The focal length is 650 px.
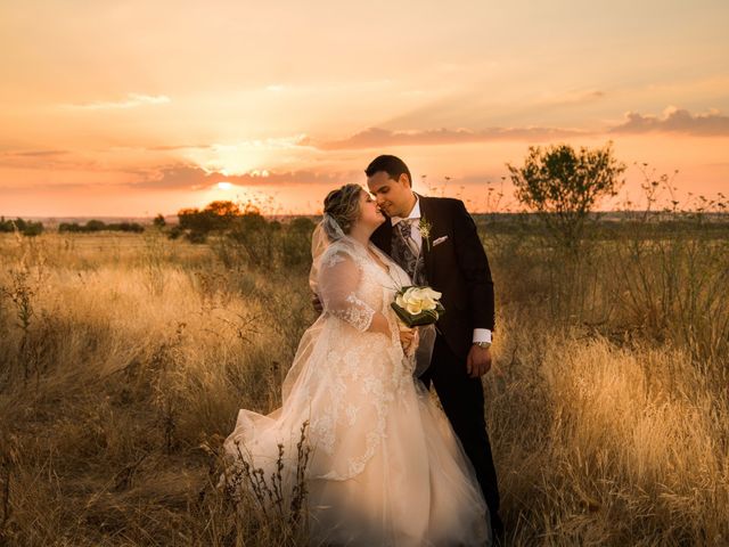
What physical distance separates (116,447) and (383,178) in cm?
300

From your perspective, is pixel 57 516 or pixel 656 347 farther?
pixel 656 347

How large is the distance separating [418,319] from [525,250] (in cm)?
734

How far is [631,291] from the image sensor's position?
6.80 metres

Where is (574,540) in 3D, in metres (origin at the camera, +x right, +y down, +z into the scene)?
(1.08, 1.38, 3.38)

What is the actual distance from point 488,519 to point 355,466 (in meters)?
0.83

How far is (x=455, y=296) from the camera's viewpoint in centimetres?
384

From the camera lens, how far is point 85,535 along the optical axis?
386cm

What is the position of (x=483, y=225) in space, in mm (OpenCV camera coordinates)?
(2033, -827, 11188)

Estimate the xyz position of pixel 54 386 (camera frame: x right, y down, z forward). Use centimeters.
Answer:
(-301, 110, 636)

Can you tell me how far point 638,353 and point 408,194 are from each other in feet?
10.3

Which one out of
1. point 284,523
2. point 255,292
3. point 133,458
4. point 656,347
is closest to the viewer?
point 284,523

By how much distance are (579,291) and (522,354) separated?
1832 millimetres

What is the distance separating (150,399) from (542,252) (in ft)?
18.4

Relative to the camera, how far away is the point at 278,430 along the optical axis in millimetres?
3930

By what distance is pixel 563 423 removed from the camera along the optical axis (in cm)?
494

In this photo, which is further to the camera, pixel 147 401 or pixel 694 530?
pixel 147 401

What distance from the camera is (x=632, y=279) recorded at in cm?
734

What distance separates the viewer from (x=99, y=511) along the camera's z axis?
13.5 ft

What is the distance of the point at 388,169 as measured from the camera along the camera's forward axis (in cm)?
382

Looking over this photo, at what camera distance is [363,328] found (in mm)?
3590

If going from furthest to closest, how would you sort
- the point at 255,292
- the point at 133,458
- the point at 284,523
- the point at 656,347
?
1. the point at 255,292
2. the point at 656,347
3. the point at 133,458
4. the point at 284,523

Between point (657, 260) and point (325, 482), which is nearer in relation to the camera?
point (325, 482)
